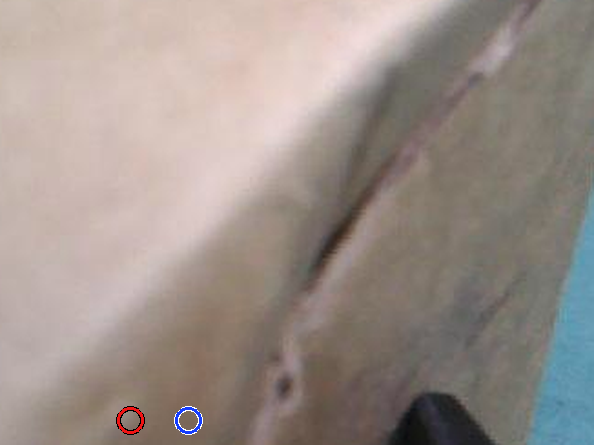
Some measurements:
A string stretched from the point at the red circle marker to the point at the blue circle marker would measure 6 mm.
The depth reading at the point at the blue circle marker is 66 mm.
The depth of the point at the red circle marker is 60 mm.
